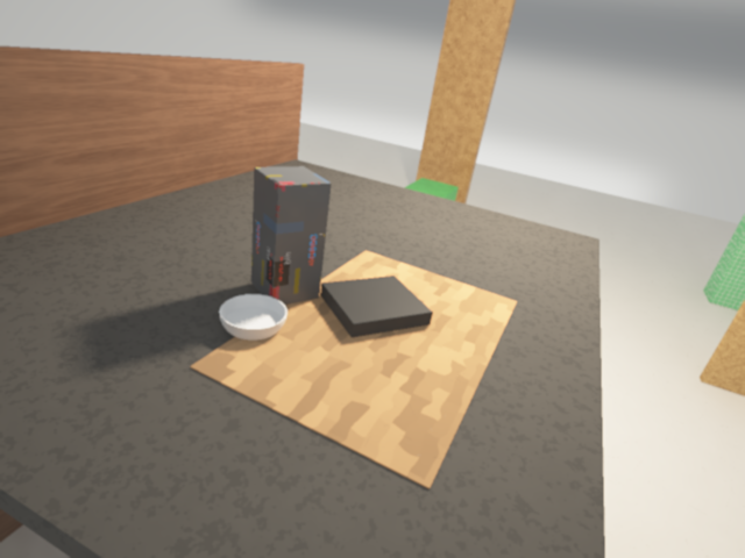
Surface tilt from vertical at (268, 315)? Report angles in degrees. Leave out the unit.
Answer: 88
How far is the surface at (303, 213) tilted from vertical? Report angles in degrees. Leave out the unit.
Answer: 0
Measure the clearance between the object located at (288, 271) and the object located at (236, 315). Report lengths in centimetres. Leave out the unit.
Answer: 0.8
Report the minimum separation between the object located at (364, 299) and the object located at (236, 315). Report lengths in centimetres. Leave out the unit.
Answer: 7.3
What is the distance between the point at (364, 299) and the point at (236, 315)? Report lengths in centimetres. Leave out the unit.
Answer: 18.1
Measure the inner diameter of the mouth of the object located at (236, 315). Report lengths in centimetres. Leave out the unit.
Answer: 8.3
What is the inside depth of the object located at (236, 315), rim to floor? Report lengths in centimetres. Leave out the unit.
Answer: 1.7
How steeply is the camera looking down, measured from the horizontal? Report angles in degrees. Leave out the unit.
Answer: 27
